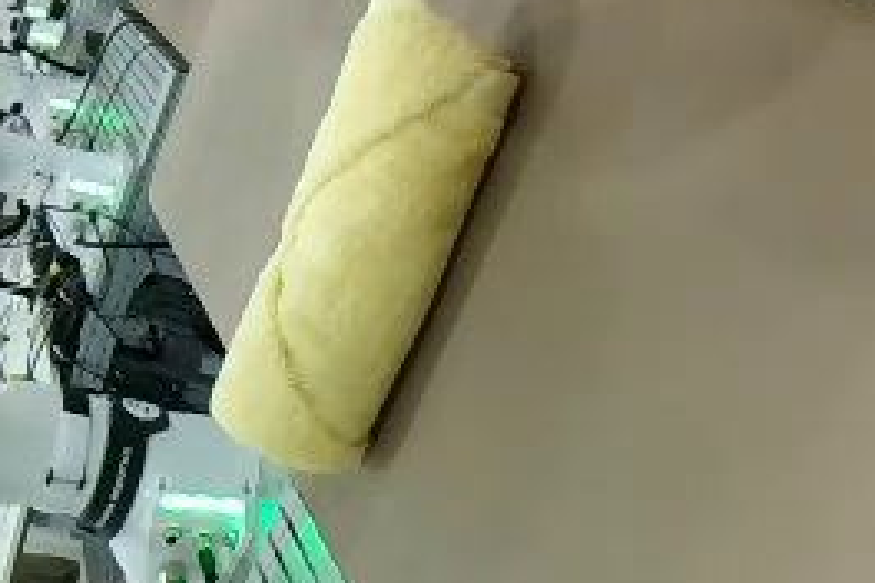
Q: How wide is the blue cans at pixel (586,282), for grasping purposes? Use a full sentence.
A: I don't see any blue cans in this image.
Q: Please work out how wide the yellow towel at pixel (356,233) is. Use a full sentence.
A: In reality, the yellow towel at pixel (356,233) is 7.7 centimeters wide.
